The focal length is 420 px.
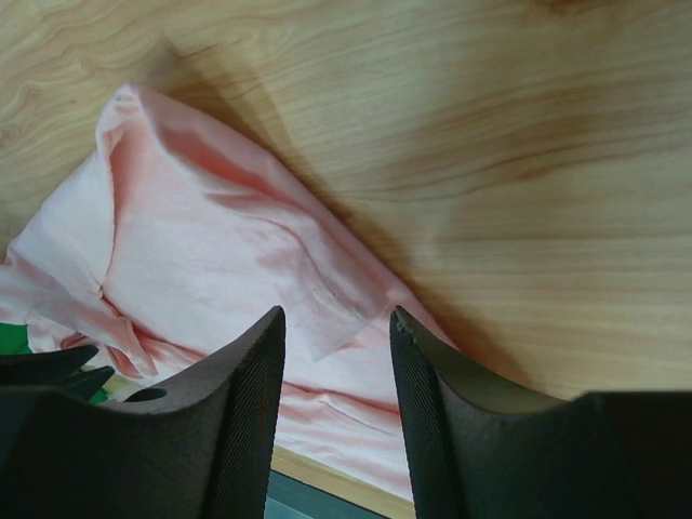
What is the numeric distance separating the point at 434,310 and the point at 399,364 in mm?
53

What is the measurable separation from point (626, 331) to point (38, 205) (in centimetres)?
36.0

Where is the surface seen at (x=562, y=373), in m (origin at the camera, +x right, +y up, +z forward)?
(0.088, -0.046, 0.165)

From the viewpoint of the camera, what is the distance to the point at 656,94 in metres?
0.092

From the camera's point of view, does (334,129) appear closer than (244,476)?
No

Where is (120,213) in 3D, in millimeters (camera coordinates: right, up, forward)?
(-132, 26, 248)

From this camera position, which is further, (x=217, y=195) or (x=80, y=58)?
(x=80, y=58)

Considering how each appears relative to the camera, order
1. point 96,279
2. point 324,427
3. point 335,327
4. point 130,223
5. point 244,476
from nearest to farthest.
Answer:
point 244,476 < point 335,327 < point 130,223 < point 324,427 < point 96,279

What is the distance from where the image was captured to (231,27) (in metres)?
0.130

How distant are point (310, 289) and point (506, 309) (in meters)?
0.075

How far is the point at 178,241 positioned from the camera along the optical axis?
23.6cm

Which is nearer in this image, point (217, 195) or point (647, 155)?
point (647, 155)

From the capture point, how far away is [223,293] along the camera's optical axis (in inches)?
9.98

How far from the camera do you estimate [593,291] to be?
133mm

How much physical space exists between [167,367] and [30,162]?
0.197 meters

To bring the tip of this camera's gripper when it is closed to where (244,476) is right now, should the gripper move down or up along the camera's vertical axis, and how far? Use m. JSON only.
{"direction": "down", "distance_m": 0.025}

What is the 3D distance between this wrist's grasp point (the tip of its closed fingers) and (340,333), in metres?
0.022

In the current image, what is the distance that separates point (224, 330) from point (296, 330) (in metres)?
0.125

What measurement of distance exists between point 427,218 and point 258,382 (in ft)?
0.264

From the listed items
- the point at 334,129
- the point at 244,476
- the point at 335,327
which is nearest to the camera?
the point at 244,476

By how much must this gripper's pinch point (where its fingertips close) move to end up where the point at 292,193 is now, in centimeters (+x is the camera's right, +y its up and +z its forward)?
(-1.7, 4.5, 1.0)

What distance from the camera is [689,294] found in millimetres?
119

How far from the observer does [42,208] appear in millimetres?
270

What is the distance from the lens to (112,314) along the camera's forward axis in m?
0.366

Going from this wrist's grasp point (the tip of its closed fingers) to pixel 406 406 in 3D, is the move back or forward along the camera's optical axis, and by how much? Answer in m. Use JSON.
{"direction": "back", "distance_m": 0.035}

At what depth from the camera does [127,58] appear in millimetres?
161

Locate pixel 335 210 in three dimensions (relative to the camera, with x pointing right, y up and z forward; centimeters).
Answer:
(-0.2, 1.8, 16.3)
